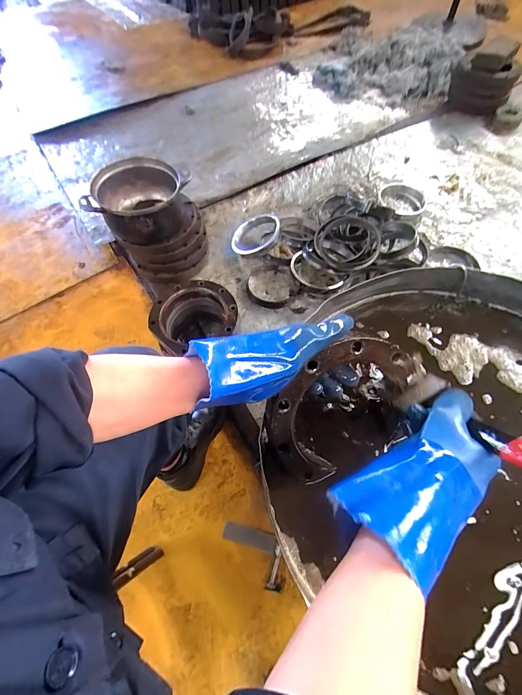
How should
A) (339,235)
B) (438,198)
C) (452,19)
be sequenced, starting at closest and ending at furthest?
1. (339,235)
2. (438,198)
3. (452,19)

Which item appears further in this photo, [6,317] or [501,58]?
[501,58]

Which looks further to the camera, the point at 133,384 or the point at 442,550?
the point at 133,384

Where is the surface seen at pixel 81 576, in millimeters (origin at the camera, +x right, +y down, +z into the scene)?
(-202, 258, 352)

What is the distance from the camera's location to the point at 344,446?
47.1 centimetres

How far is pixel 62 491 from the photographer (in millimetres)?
340

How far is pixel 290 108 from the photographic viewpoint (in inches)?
60.04

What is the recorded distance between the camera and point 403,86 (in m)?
1.467

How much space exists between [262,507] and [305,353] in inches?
20.35

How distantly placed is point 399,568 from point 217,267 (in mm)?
966

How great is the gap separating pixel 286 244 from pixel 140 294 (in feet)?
1.672

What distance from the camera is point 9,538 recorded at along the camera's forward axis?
222 millimetres

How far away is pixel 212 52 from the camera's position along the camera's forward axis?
186.9cm

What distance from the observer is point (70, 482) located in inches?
13.45

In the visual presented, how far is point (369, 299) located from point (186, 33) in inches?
96.15

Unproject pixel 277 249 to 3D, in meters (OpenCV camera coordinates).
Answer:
(0.055, -0.334, 1.062)

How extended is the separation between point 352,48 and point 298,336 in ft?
6.971

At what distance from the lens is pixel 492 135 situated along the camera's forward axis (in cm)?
130.1

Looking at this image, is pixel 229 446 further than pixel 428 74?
No

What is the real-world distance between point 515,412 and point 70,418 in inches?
23.41

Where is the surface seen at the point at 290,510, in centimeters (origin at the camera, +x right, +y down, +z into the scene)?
(4.0, 22.4, 43.0)

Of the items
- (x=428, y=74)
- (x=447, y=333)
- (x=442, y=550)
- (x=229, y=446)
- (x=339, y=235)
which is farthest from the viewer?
(x=428, y=74)

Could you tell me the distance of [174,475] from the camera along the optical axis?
69.0cm
